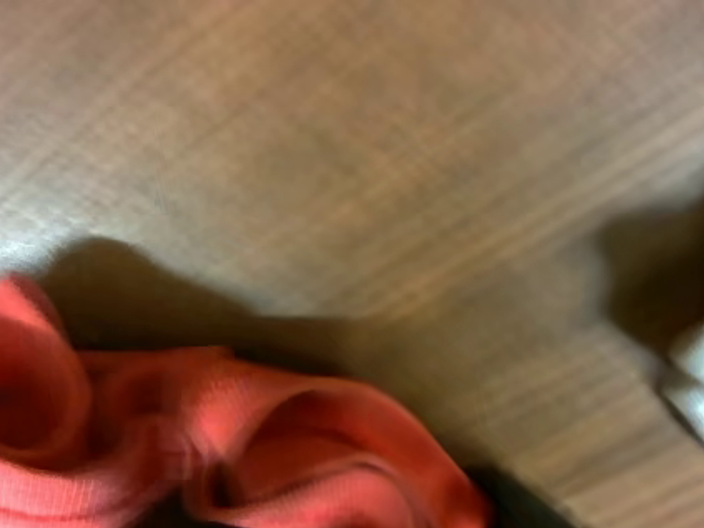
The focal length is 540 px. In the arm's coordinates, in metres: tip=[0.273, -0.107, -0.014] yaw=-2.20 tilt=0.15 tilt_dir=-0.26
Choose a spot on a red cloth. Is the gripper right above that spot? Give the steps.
Red cloth: pixel (14, 440)
Spot straight below the gripper: (361, 496)
Error right in the image ≈ -0.052 m
Error up in the image ≈ 0.017 m
Image right, in the arm's axes = (cos(yaw), sin(yaw)) = (cos(-2.20), sin(-2.20)) = (-0.589, -0.808)
Image up, in the arm's axes = (-sin(yaw), cos(yaw)) = (0.808, -0.589)
Move = error right · image right + error up · image up = -0.052 · (-0.589, -0.808) + 0.017 · (0.808, -0.589) = (0.044, 0.032) m
New position = tip + move = (0.273, -0.107) + (0.044, 0.032) = (0.317, -0.075) m
Distance to move = √(0.044² + 0.032²) = 0.054 m
Lined up (within 0.02 m)? 0.054 ≥ 0.02, so no
